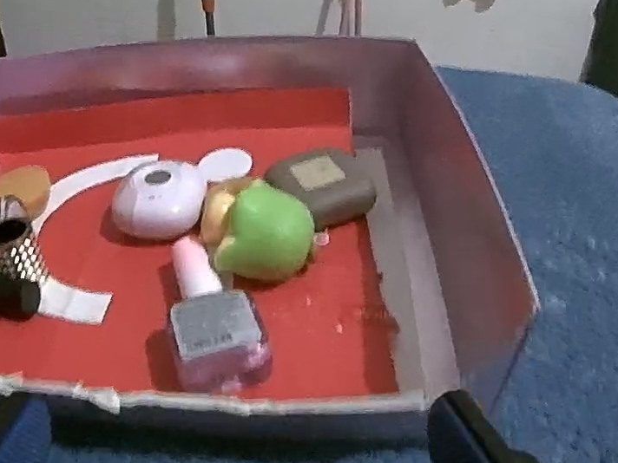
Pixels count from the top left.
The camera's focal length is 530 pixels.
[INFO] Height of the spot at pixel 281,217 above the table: 0.034 m.
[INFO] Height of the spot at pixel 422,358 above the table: 0.000 m.
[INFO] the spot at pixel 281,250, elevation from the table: 0.024 m.
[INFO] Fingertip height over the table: 0.052 m.
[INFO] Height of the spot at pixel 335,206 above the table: 0.017 m.
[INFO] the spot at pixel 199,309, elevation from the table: 0.022 m.
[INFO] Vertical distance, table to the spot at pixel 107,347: 0.000 m.
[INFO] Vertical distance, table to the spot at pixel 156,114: 0.021 m.
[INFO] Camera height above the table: 0.164 m.
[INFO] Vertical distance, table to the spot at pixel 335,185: 0.022 m.
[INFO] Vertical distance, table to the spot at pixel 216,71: 0.045 m.
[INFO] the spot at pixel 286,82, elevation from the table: 0.037 m.
